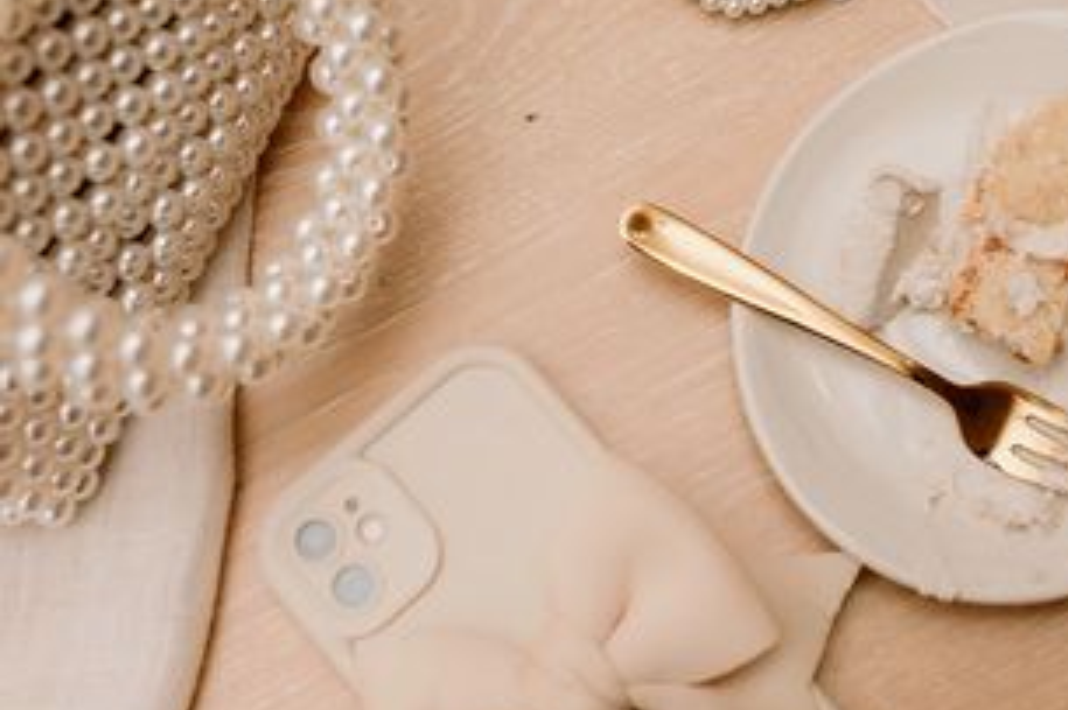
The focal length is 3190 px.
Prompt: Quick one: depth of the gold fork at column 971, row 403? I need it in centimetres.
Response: 74.2 centimetres

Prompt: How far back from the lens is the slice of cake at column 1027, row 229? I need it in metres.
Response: 0.741 metres

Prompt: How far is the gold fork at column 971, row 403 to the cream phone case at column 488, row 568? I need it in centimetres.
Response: 11.8 centimetres

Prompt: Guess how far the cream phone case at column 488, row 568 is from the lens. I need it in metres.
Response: 0.734 metres

